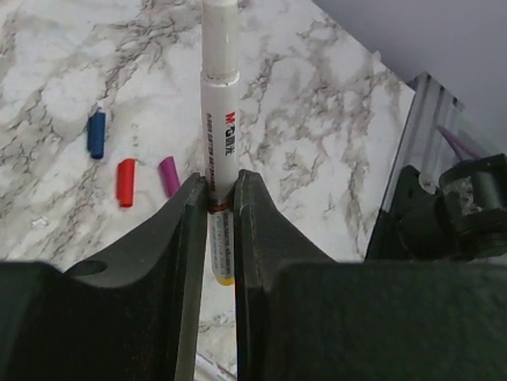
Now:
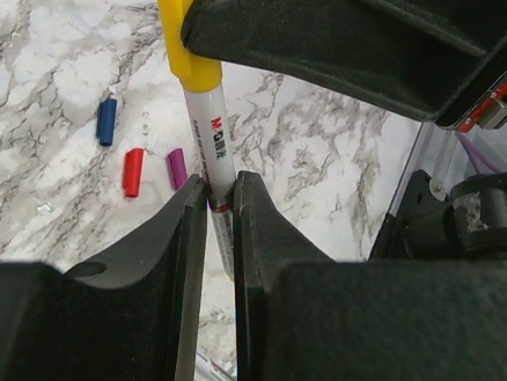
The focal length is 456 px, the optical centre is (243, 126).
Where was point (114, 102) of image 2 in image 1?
[102, 116]
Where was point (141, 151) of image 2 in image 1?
[133, 161]
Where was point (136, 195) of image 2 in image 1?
[130, 204]
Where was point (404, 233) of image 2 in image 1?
[398, 227]
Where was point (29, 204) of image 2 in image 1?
[24, 219]
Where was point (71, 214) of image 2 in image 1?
[66, 227]
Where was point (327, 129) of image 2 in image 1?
[313, 131]
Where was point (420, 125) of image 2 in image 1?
[405, 123]
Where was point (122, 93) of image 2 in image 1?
[110, 107]
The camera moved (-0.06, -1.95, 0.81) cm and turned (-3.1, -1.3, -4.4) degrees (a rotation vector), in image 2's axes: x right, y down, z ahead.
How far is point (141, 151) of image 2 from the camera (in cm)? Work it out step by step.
Same point in image 1: (133, 161)
Lens distortion: small
Without the rotation = (133, 161) rotated by (3.1, 1.3, 4.4) degrees = (143, 128)
Disparity in y = 128 - 151 = -23 px
Pixels from centre = 128 - 126 = 2 px
Depth = (focal length * move down - pixels from centre * move ahead) / disparity = (456 * (-1.95) - 2 * 0.81) / (-23) = (-889.2 - 1.62) / (-23) = -890.82 / (-23) = 38.7 cm
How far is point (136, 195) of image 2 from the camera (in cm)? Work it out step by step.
Same point in image 1: (130, 204)
Lens distortion: small
Without the rotation = (130, 204) rotated by (3.1, 1.3, 4.4) degrees = (137, 170)
Disparity in y = 170 - 195 = -25 px
Pixels from centre = 170 - 126 = 44 px
Depth = (focal length * move down - pixels from centre * move ahead) / disparity = (456 * (-1.95) - 44 * 0.81) / (-25) = (-889.2 - 35.64) / (-25) = -924.84 / (-25) = 37.0 cm
